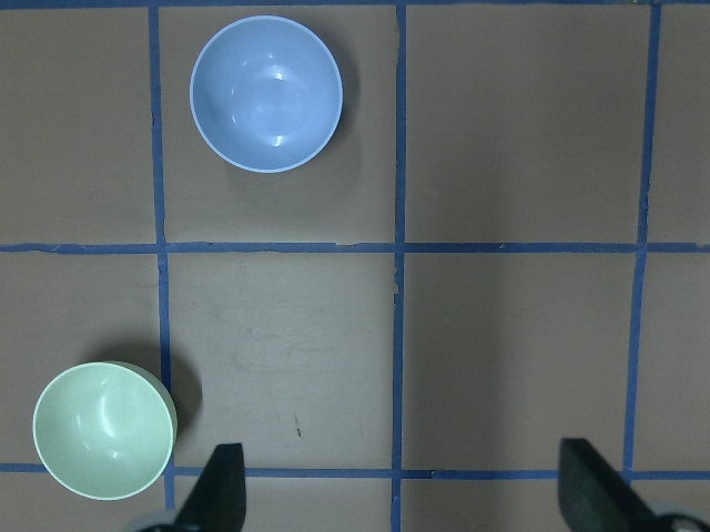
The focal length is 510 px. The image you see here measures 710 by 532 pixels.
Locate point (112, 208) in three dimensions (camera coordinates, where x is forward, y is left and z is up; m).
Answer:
(0.520, 0.248, 0.060)

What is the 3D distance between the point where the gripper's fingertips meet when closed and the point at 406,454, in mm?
406

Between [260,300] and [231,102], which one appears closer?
[231,102]

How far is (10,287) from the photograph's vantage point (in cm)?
53.1

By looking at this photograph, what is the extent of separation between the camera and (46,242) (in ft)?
1.723

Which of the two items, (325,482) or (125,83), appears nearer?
(125,83)

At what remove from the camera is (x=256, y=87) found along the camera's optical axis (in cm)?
49.3

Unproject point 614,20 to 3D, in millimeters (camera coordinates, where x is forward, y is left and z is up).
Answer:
(490, -245, 237)

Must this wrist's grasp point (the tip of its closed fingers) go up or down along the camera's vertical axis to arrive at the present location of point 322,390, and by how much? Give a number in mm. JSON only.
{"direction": "down", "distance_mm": 70}

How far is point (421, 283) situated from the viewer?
20.50 inches

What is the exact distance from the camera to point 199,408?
0.541 meters

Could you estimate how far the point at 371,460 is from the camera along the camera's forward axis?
21.30 inches

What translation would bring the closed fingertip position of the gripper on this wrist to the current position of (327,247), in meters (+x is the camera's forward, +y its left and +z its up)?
(0.359, 0.043, 0.078)

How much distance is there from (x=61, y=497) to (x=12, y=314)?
8.08 inches

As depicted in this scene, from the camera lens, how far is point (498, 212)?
0.512 metres

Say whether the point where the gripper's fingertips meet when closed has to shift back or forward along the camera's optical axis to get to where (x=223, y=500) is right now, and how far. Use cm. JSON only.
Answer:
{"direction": "back", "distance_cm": 3.6}

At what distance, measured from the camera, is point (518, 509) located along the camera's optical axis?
1.780ft

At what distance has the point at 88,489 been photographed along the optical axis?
49.7 centimetres

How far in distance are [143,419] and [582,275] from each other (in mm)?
473

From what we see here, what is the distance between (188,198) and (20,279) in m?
0.196

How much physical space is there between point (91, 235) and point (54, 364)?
5.64 inches

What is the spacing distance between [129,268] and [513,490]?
461 mm

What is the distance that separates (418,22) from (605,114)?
7.93 inches

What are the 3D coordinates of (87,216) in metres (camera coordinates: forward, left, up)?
(0.522, 0.275, 0.052)
